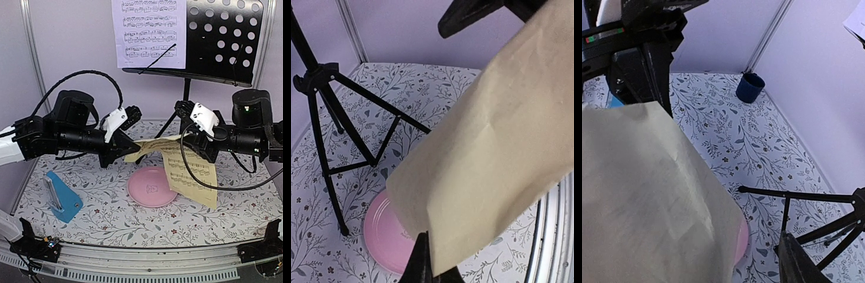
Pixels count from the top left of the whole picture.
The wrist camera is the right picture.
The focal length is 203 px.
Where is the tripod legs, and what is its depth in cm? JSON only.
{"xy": [831, 226], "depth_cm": 30.5}
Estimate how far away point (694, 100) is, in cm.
64.8
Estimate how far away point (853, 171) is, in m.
0.61
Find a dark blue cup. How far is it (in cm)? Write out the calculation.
Position in the image: (750, 87)
Edges: (739, 82), (760, 92)
Size in pixels = sqrt((760 - 739)^2 + (92 - 82)^2) = 23 px
Actual size ≈ 8.4 cm
Distance from the camera = focal length * actual size / size in pixels = 203 * 8.4 / 23 = 74.1 cm
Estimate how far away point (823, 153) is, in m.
0.70
